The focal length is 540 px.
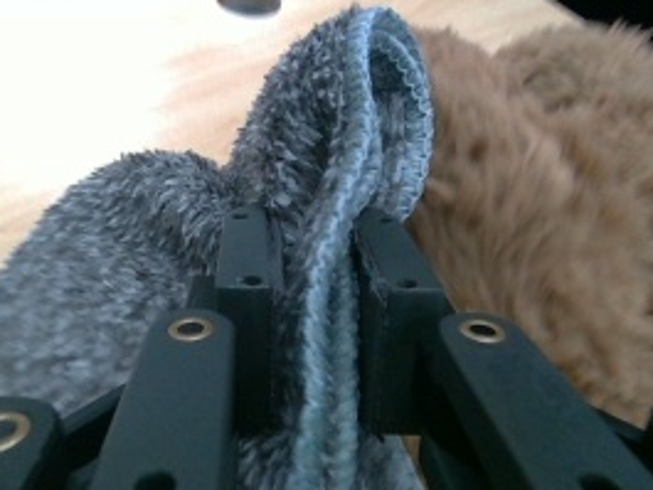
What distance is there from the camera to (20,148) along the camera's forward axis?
0.896ft

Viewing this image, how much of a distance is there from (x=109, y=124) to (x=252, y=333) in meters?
0.256

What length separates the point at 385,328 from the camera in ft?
0.278

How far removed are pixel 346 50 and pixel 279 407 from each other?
7.6 cm

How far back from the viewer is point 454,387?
0.071 meters

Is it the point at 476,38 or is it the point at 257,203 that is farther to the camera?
the point at 476,38

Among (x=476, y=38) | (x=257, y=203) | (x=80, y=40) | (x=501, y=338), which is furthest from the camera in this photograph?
(x=476, y=38)

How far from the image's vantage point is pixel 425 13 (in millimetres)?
440

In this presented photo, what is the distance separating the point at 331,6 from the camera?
1.378 ft

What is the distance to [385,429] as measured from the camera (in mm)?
88

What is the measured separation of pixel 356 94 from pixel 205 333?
63 mm

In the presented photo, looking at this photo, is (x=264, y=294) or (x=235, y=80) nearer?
(x=264, y=294)

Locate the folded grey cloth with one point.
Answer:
(121, 247)

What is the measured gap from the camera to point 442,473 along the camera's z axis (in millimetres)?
73

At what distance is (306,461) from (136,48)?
0.332 metres

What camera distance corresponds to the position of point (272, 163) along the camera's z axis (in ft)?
0.397

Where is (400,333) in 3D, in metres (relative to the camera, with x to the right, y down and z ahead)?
(0.011, 0.014, 0.085)

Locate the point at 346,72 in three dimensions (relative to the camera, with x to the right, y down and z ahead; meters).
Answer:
(0.004, -0.037, 0.116)
